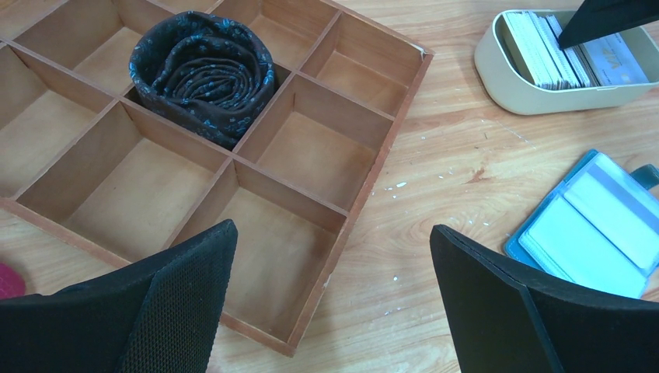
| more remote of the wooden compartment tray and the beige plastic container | The beige plastic container. |
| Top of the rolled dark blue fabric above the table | 3 inches. |
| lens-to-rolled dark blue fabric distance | 10 inches. |
